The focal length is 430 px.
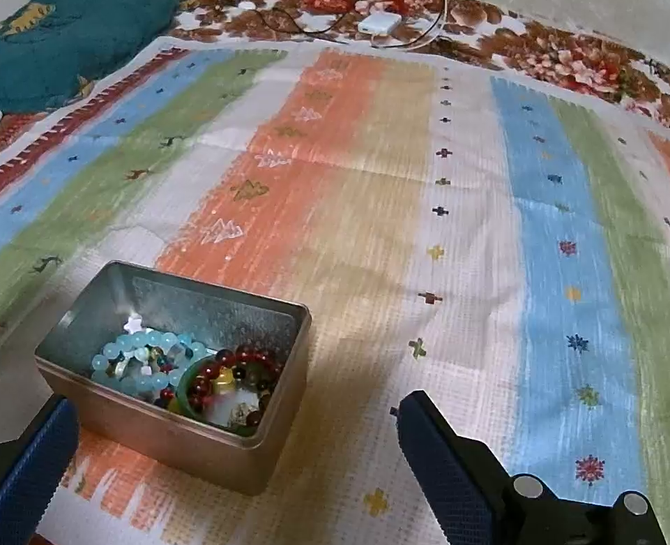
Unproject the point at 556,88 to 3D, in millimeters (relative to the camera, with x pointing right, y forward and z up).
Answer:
(462, 725, 362)

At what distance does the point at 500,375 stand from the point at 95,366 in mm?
282

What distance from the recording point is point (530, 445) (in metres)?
0.25

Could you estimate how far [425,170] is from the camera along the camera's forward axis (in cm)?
47.4

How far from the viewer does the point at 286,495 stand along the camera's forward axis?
22.0cm

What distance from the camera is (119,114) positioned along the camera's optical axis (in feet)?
1.90

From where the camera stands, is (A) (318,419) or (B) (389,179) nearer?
(A) (318,419)

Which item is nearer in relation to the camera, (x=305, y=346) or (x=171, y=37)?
(x=305, y=346)

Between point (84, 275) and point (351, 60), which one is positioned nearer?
point (84, 275)

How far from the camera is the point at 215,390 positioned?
26.8cm

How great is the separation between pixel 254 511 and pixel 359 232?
25.7 centimetres

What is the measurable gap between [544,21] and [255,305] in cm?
109.4

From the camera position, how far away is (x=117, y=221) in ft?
1.28

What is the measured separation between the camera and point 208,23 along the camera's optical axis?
897 millimetres

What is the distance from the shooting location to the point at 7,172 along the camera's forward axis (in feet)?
1.53

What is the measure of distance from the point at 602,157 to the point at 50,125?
2.871ft

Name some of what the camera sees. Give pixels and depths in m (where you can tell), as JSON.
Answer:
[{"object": "dark red bead bracelet", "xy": [247, 363]}, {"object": "pale blue bead bracelet", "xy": [135, 351]}, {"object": "green bangle", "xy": [187, 394]}, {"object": "open metal tin", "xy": [177, 459], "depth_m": 0.212}, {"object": "teal cushion", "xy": [51, 40], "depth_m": 0.650}, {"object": "striped mat", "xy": [386, 194], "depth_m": 0.438}]

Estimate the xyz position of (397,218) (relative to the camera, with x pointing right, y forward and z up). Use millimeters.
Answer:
(62, 411, 52)
